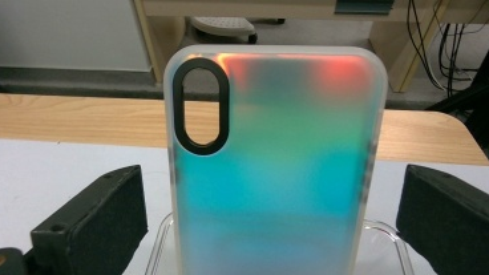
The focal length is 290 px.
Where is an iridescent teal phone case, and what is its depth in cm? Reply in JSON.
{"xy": [274, 186], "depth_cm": 10.7}
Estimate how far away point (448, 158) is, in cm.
27.2
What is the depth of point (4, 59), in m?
1.396
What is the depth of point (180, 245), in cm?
12.0
